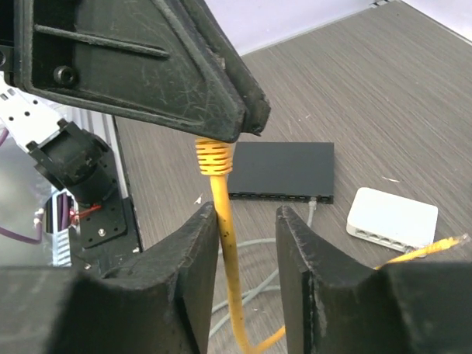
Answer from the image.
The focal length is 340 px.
How long is the white switch seen at (393, 218) in reality? Roughly is fine. 104 millimetres
I'm trying to tell which is farther from the camera, the black switch seen at (282, 171) or the white switch seen at (393, 218). the black switch
I'm wondering how far the black switch seen at (282, 171) is from the white switch seen at (393, 218). Roughly is fine. 167 millimetres
